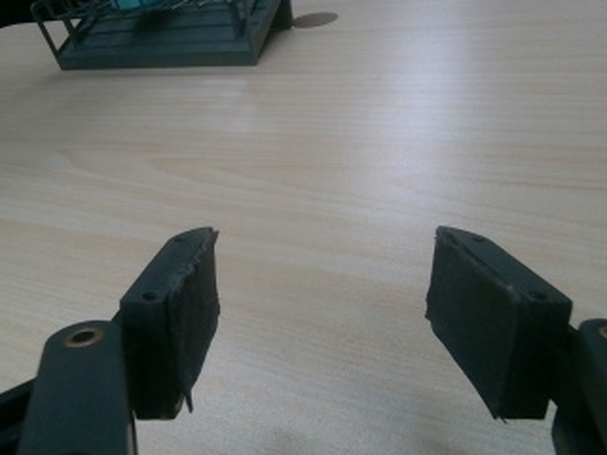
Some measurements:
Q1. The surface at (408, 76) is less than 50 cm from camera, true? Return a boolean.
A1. true

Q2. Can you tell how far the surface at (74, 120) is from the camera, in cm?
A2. That's 30.2 cm.

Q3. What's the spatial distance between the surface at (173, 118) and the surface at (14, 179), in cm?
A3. 10.8 cm or so.

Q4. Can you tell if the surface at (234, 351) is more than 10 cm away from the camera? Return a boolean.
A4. true

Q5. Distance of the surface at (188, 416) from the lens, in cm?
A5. Close to 13.3 cm.

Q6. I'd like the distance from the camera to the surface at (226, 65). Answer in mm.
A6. The surface at (226, 65) sits about 348 mm away.

